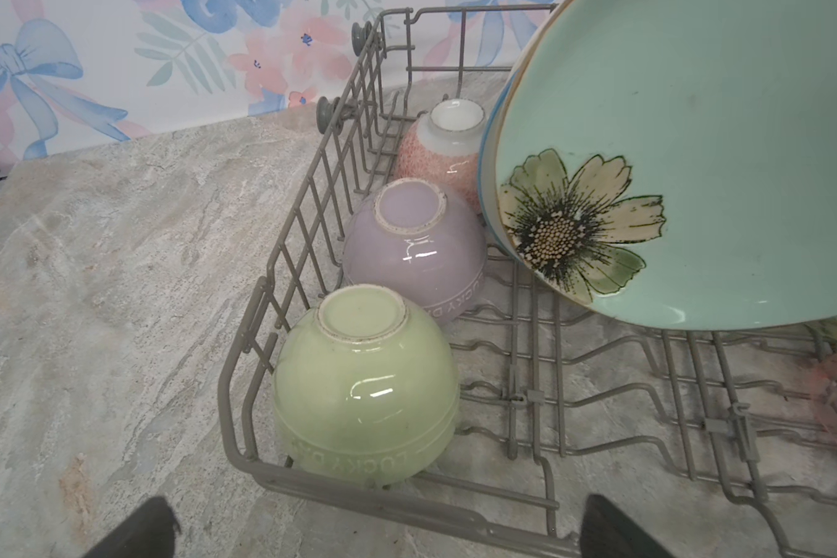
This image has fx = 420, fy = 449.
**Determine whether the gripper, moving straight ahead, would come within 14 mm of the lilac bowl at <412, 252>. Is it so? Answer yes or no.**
No

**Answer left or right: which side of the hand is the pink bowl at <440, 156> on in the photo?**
right

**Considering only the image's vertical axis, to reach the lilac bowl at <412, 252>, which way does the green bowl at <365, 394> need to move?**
up

